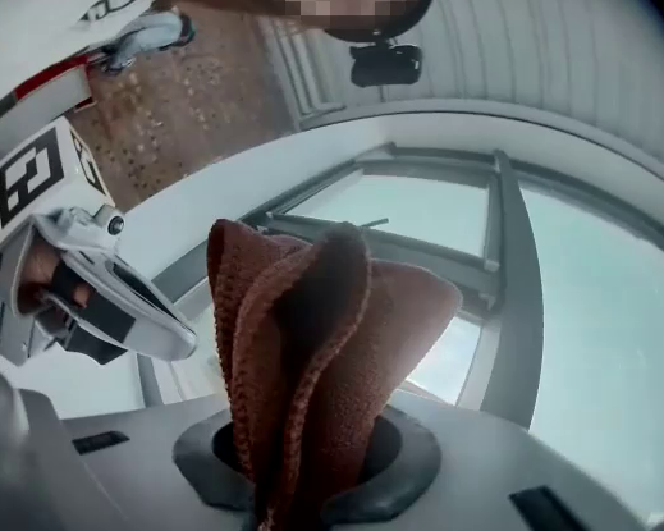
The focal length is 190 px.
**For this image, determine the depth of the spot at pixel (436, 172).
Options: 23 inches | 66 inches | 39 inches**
39 inches

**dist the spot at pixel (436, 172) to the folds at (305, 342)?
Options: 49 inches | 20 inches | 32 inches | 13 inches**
49 inches

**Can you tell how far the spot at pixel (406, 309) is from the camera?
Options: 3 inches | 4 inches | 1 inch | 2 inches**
3 inches

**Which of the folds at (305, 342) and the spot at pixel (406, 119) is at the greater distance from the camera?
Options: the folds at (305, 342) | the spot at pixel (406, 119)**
the spot at pixel (406, 119)

